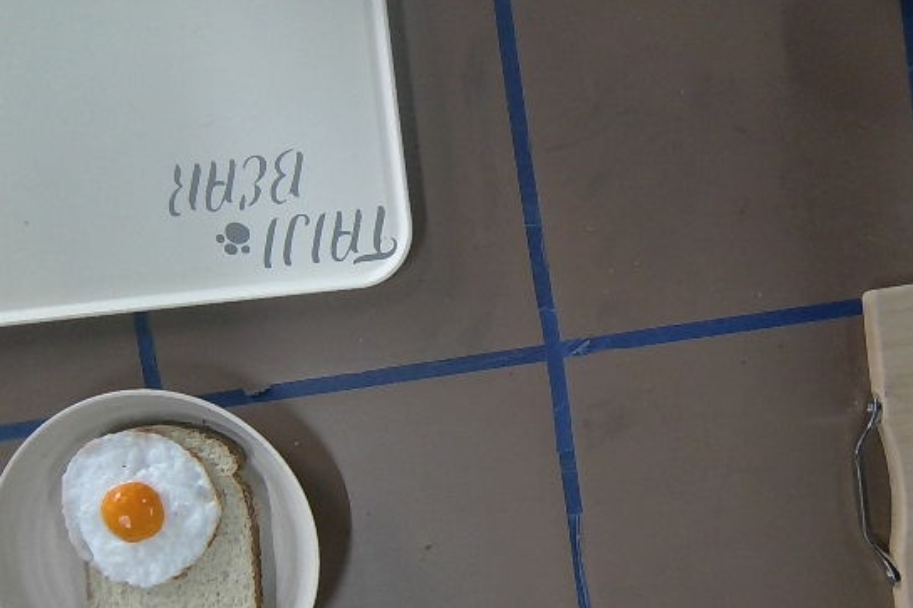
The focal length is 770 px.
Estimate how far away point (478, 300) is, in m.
0.466
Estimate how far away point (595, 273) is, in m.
0.464
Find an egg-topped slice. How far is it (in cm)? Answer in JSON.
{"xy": [139, 494], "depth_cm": 44.6}
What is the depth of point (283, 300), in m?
0.467
